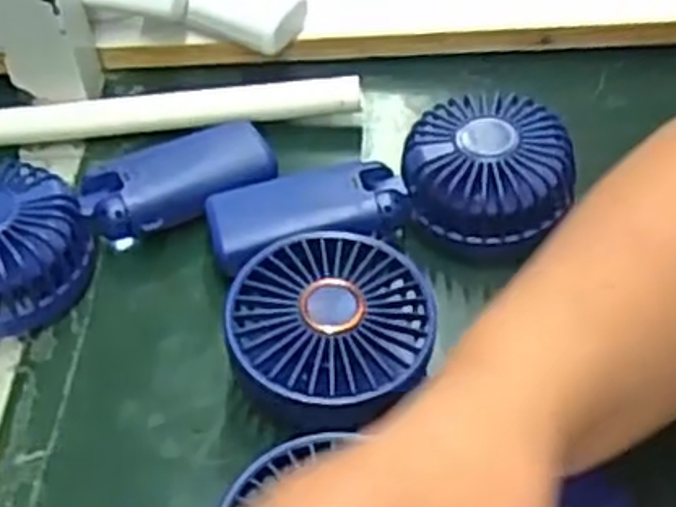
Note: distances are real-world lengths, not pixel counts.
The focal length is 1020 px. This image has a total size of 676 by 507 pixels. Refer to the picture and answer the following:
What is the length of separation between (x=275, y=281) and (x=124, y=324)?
0.299ft

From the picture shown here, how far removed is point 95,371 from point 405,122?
225mm

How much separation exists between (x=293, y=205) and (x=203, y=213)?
4.7cm

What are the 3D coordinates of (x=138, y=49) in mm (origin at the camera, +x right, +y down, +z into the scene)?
(-117, -120, 600)

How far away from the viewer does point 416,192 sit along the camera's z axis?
0.50m

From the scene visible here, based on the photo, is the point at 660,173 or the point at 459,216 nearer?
the point at 660,173

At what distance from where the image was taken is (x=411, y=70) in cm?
60.4

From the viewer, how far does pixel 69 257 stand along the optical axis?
1.571 feet

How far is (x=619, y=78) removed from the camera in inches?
23.23

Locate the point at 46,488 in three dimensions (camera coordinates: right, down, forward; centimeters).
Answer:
(-11.9, 9.5, 43.1)

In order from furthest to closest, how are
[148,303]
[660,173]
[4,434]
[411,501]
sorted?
1. [148,303]
2. [4,434]
3. [660,173]
4. [411,501]

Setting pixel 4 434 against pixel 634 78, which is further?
pixel 634 78

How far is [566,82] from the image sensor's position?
59.1 cm

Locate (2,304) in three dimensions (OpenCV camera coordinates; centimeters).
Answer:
(-15.0, 2.2, 46.9)

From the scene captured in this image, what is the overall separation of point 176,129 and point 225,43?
66mm

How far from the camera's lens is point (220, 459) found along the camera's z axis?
43.3cm

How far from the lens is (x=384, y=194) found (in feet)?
1.62

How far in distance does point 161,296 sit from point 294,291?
0.305ft

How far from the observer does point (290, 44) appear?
594 mm

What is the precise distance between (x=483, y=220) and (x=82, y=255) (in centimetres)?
19.1

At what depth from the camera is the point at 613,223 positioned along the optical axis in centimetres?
35.1

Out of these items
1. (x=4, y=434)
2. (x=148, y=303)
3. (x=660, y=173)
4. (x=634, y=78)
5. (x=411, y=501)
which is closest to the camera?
(x=411, y=501)

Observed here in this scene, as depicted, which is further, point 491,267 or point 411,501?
point 491,267
